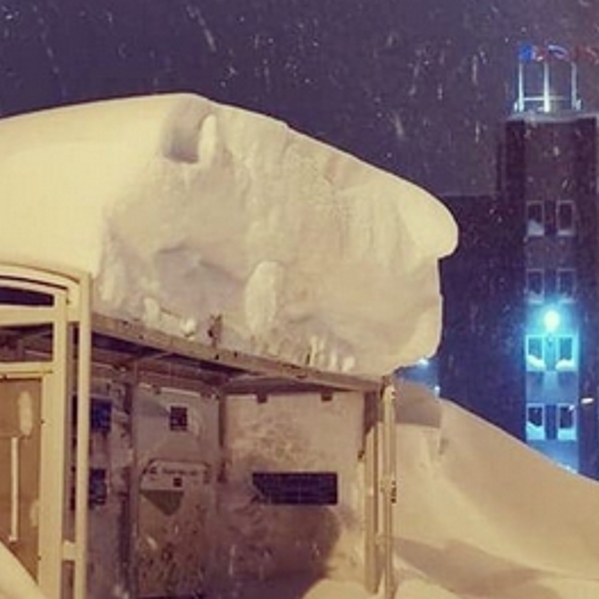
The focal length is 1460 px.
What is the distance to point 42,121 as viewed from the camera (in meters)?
10.2

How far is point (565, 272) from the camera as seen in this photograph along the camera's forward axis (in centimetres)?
6550

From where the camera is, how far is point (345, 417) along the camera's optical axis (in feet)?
44.8

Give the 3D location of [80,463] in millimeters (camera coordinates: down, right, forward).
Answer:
(986, -1318, 8716)

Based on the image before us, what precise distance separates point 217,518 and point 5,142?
509cm

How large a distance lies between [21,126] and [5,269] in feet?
5.08

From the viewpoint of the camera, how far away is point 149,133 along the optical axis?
32.0ft

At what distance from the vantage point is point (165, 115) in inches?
391

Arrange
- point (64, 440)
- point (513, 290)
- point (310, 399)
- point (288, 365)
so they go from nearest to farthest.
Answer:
1. point (64, 440)
2. point (288, 365)
3. point (310, 399)
4. point (513, 290)

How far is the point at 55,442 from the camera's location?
8919 mm

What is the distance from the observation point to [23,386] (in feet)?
30.5

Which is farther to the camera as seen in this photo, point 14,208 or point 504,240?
point 504,240

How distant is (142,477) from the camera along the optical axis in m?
12.7

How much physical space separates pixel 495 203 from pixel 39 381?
193 feet

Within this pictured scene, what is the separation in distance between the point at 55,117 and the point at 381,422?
4784 millimetres

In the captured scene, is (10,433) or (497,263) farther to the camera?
(497,263)

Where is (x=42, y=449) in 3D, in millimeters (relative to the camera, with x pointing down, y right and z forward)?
(939, -1613, 9058)

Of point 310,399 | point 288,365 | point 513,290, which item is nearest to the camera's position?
point 288,365

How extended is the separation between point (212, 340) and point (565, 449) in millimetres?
55226

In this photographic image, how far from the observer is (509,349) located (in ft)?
214

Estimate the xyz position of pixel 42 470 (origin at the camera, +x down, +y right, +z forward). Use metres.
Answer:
(1.06, -1.60, 8.99)

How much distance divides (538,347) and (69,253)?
57286 millimetres

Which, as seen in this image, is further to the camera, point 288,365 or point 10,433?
point 288,365
